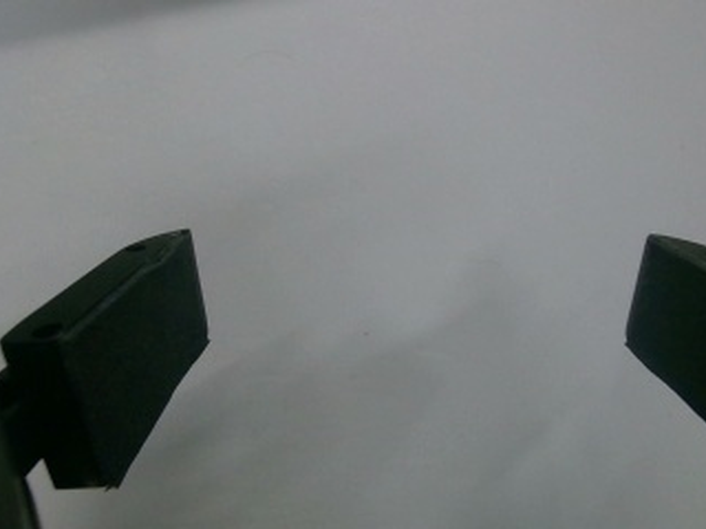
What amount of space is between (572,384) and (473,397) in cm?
3.0

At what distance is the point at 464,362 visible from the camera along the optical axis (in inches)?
5.11

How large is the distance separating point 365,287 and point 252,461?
0.054m

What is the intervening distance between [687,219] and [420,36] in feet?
0.429

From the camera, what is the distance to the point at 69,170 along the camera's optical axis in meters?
0.146

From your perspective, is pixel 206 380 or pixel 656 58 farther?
pixel 656 58

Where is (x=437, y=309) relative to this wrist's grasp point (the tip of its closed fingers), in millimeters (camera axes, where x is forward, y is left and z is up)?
(27, -7, -11)

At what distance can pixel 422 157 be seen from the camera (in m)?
0.168

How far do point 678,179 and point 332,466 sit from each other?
0.562 feet

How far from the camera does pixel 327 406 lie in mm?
119

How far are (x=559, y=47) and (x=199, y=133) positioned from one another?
0.167 m

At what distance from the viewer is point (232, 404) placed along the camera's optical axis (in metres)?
0.117

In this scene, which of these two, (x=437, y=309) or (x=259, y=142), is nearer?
(x=437, y=309)

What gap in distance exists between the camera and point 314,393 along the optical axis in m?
0.121

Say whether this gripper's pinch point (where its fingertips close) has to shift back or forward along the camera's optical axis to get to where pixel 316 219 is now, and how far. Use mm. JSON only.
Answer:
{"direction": "forward", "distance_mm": 38}

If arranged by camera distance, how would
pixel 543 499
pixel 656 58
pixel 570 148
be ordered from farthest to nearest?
1. pixel 656 58
2. pixel 570 148
3. pixel 543 499

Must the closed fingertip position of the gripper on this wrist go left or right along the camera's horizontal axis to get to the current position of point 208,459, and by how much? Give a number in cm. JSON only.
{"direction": "left", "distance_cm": 5.0}

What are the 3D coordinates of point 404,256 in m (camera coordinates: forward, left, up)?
(0.145, -0.016, 0.002)

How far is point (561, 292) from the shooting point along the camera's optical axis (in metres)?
0.146

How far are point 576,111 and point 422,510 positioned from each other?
167mm

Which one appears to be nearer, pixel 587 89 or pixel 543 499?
pixel 543 499

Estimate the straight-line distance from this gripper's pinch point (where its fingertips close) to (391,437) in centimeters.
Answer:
4.2

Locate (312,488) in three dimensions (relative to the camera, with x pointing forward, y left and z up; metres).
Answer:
(0.109, 0.009, -0.051)

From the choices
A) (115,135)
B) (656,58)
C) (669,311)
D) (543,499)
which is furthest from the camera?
(656,58)

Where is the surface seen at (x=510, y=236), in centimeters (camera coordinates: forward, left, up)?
(15.5, -5.2, 0.9)

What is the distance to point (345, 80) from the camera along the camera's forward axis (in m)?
0.184

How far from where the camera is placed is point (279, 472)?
110 millimetres
